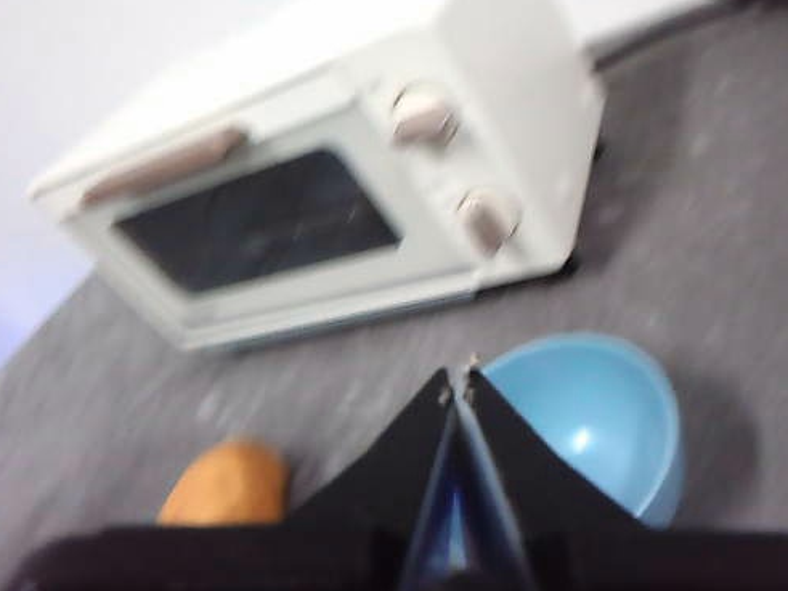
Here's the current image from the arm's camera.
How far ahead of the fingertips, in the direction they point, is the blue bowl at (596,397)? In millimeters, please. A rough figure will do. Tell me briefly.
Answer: Approx. 187 millimetres.
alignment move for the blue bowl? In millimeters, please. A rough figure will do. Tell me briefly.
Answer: 68 millimetres right and 124 millimetres down should do it.
